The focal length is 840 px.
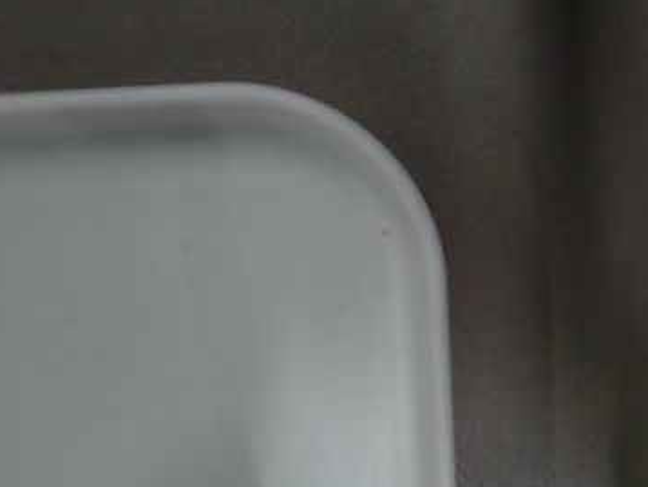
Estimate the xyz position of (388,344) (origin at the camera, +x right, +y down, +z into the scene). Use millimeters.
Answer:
(12, 19, 157)

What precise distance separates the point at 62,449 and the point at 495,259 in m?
0.089

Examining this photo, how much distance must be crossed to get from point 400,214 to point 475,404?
0.130 feet

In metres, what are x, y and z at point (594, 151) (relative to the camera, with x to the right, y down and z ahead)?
(0.050, -0.017, 0.151)

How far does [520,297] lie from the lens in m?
0.155

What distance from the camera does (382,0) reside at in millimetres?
150

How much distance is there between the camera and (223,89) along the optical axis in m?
0.152

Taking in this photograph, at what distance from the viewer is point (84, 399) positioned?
160 millimetres

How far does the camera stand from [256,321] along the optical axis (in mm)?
157

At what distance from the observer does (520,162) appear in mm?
152

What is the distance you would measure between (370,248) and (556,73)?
4.6cm

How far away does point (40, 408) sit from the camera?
16.1 cm

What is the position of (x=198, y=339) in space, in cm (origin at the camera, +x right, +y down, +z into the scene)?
(-2.3, 1.8, 15.8)

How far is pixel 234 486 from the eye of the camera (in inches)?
6.36

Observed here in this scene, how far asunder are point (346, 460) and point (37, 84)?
87 mm

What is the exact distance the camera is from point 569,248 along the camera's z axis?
0.153 metres

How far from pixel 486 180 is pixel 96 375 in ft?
0.264

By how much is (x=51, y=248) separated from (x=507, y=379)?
8.7 cm
